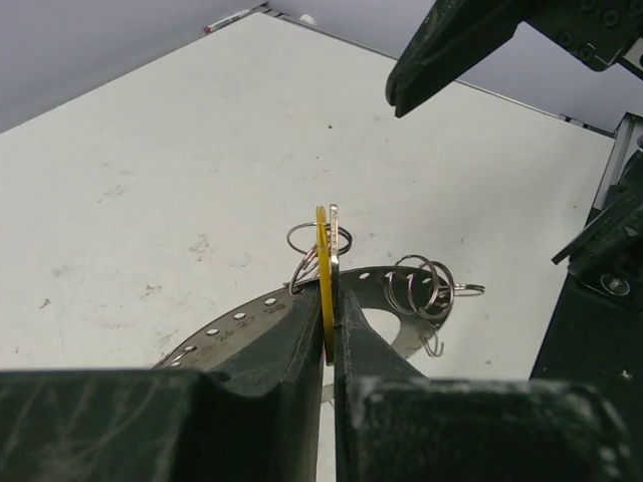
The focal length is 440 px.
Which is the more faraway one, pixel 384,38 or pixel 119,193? pixel 384,38
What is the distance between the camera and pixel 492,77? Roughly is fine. 768mm
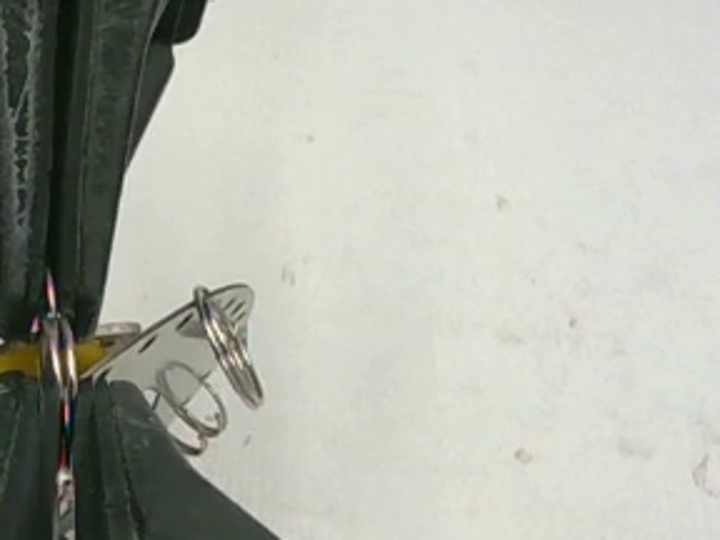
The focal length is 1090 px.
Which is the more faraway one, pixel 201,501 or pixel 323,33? pixel 323,33
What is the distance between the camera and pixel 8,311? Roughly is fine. 141mm
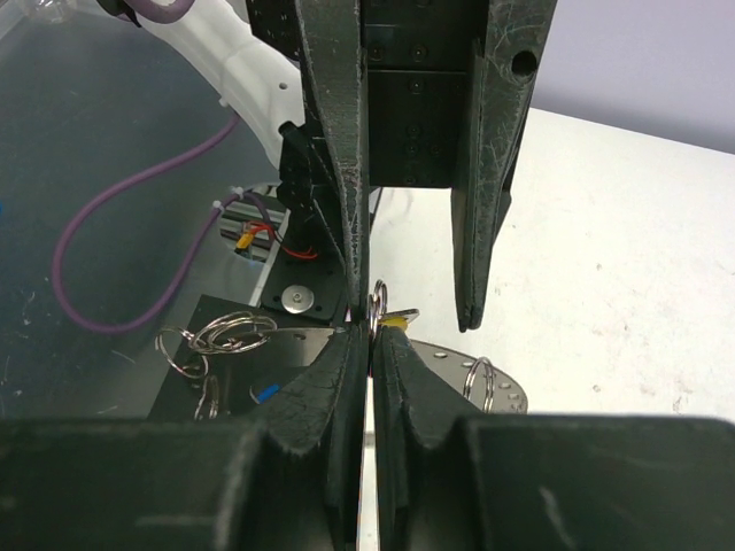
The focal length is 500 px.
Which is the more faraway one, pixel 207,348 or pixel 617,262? pixel 617,262
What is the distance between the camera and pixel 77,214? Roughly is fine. 505mm
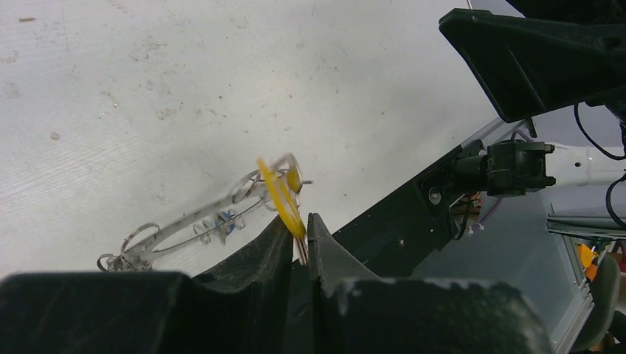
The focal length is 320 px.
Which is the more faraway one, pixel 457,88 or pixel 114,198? pixel 457,88
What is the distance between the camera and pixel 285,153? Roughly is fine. 418mm
